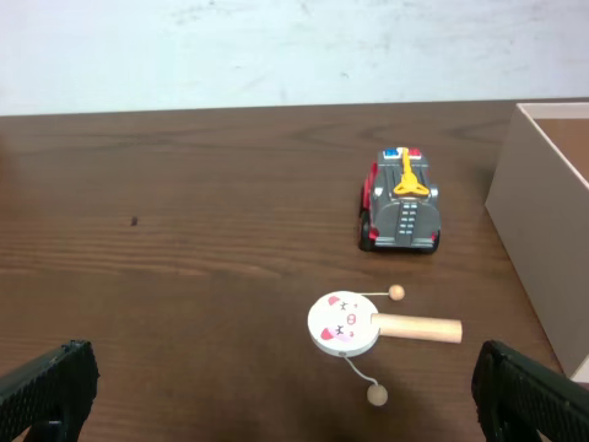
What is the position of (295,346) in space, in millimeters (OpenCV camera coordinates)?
(0, 88, 279)

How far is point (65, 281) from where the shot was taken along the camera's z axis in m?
0.337

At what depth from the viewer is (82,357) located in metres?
0.091

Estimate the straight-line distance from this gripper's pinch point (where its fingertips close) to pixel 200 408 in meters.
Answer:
0.181

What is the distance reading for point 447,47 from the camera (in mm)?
551

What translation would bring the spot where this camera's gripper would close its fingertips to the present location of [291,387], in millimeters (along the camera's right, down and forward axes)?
(3, 73, 160)

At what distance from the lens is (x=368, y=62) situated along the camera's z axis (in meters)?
0.567

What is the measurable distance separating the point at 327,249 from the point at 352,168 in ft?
0.462

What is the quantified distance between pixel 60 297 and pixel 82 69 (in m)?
0.421

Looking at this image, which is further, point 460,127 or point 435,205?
point 460,127

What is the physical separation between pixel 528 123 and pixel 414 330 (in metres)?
0.178

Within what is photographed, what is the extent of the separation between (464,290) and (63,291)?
32.7cm

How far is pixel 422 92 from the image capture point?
0.591 m

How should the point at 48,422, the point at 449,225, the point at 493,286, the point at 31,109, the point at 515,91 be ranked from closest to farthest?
the point at 48,422 < the point at 493,286 < the point at 449,225 < the point at 515,91 < the point at 31,109

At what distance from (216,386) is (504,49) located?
561 mm

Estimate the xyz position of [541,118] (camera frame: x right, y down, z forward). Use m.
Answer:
(0.204, -0.085, 0.335)

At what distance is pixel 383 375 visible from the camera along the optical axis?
0.849 ft

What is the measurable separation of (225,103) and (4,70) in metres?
0.351

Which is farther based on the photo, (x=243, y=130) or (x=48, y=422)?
(x=243, y=130)

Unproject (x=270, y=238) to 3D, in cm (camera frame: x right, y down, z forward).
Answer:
(-2.3, 1.7, 37.1)

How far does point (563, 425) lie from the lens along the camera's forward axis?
0.064 metres

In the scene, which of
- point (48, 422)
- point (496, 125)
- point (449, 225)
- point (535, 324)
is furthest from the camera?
point (496, 125)

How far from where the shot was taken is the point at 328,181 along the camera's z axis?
44.2 centimetres

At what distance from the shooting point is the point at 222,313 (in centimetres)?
30.4

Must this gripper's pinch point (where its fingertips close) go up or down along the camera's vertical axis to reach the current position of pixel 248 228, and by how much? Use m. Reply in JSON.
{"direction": "up", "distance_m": 0.026}

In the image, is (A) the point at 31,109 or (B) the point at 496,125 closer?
(B) the point at 496,125

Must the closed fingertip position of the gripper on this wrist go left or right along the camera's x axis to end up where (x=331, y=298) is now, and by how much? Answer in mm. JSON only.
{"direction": "right", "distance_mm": 33}
